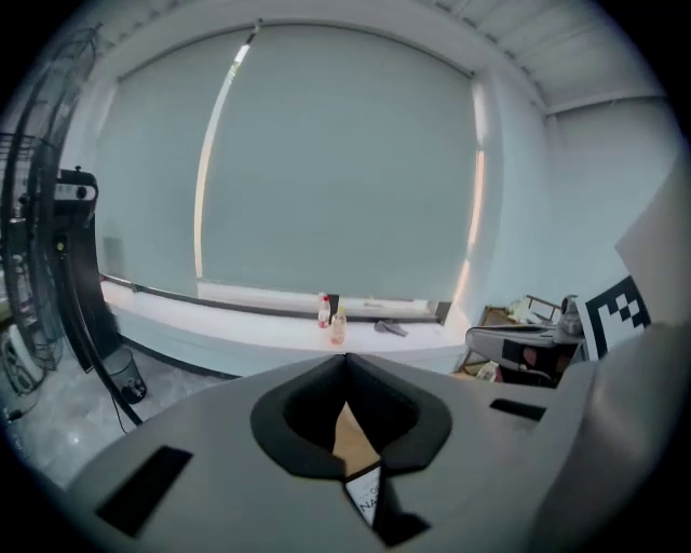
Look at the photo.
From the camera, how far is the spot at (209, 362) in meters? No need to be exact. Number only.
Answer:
0.86
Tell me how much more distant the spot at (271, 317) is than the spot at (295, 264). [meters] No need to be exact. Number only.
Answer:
0.15
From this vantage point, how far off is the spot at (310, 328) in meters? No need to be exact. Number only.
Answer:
1.11
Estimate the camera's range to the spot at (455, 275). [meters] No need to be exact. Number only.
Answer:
1.21
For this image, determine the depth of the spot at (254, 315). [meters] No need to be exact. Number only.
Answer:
1.14
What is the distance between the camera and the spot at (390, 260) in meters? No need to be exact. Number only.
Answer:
1.10
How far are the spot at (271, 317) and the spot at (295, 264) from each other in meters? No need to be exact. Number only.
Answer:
0.49
